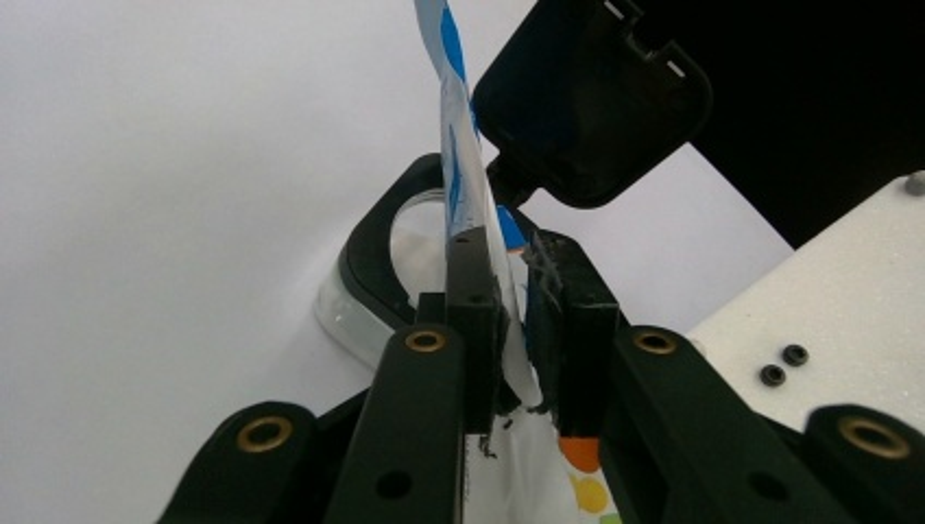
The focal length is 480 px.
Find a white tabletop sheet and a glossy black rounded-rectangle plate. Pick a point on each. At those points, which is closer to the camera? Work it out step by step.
White tabletop sheet: at (197, 197), depth ≈ 23.1 cm
Glossy black rounded-rectangle plate: at (590, 103), depth ≈ 17.8 cm
Depths: 17.8 < 23.1
Answer: glossy black rounded-rectangle plate
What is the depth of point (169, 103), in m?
0.241
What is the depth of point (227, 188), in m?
0.239
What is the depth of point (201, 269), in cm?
22.1
